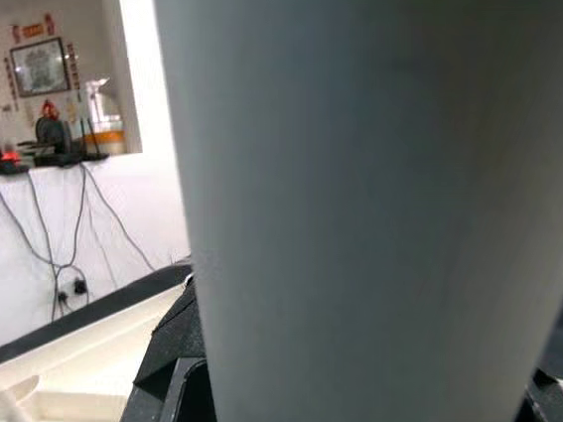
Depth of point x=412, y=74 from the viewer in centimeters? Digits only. 4.0
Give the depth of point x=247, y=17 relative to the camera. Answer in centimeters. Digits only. 4.2
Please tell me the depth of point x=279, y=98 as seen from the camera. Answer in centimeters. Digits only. 4.3
